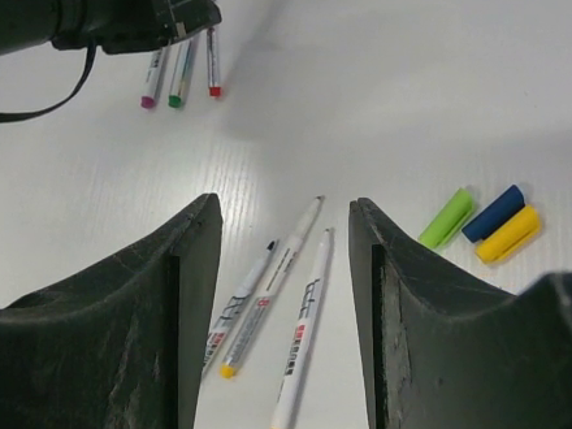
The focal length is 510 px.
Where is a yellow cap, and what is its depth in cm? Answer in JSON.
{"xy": [521, 228], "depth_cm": 29.1}
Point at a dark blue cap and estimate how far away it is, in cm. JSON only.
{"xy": [510, 202], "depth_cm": 29.8}
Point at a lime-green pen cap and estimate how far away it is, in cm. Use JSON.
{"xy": [453, 217], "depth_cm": 30.8}
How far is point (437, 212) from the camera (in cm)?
32.0
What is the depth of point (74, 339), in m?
0.06
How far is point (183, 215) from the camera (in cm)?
12.8
